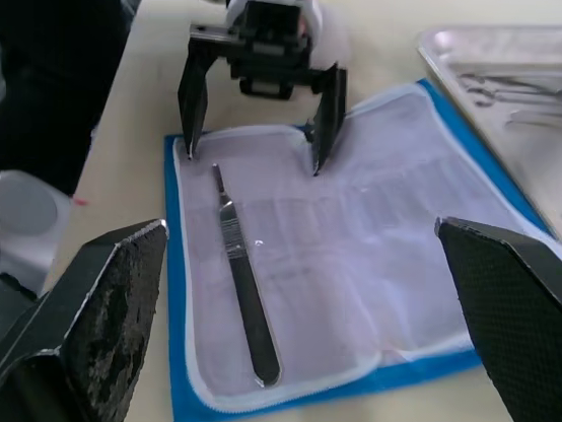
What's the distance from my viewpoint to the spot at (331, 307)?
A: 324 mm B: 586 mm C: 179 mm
C
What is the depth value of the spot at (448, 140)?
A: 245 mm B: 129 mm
A
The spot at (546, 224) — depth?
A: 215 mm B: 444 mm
A
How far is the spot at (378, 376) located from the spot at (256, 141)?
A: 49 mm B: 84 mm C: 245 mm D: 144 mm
D
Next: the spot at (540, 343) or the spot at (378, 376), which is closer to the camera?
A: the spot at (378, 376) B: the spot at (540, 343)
B
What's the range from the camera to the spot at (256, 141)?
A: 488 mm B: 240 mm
B
